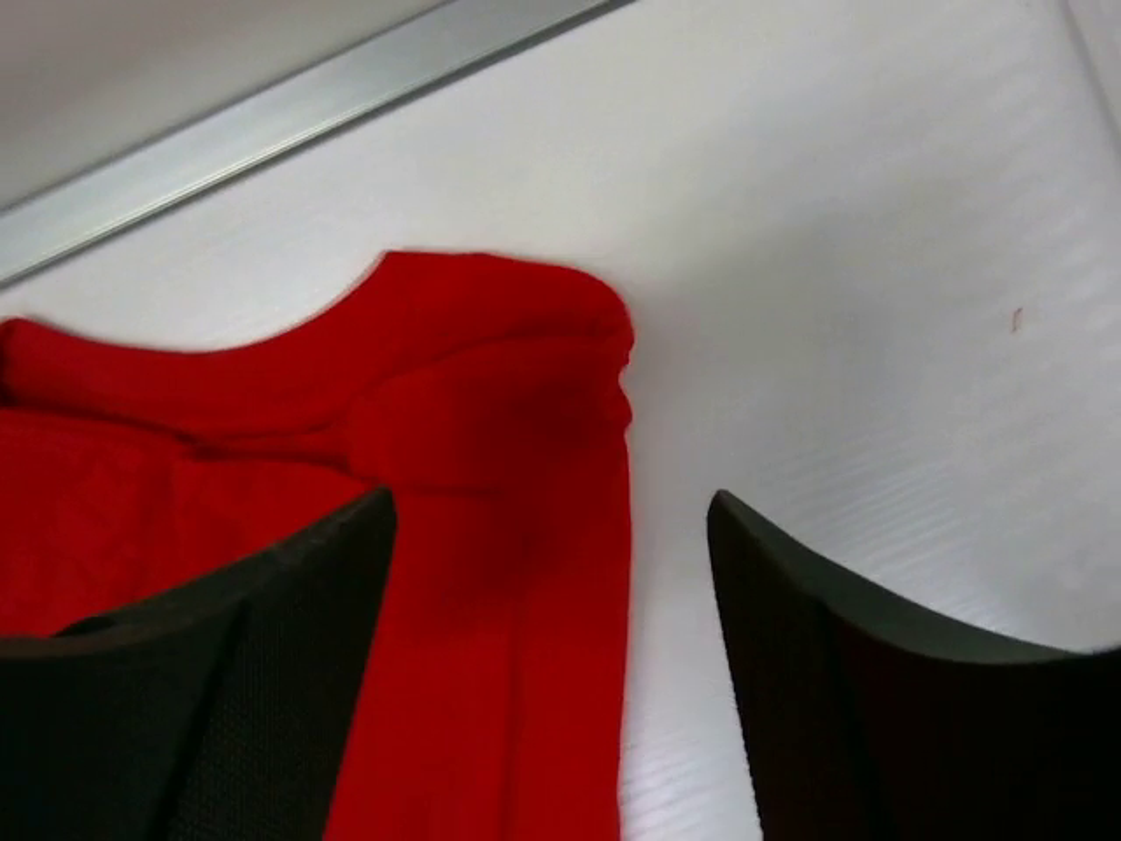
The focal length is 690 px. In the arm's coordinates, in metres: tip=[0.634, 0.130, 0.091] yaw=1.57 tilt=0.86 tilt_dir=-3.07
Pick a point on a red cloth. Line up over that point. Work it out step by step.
Red cloth: at (458, 384)
Where the gripper would land: (574, 475)
Error right in the image ≈ -0.036 m
Error up in the image ≈ 0.028 m
Image right, in the arm's axes = (cos(yaw), sin(yaw)) = (cos(1.57), sin(1.57)) = (0.001, 1.000)
Image up, in the arm's axes = (-sin(yaw), cos(yaw)) = (-1.000, 0.001)
Move = error right × image right + error up × image up = -0.036 × (0.001, 1.000) + 0.028 × (-1.000, 0.001) = (-0.028, -0.036) m
Goal = tip + move = (0.634, 0.130) + (-0.028, -0.036) = (0.606, 0.094) m
Length of the move = √((-0.028)² + (-0.036)²) = 0.046 m
Lined up to begin with (within 0.02 m)? 0.046 ≥ 0.02, so no
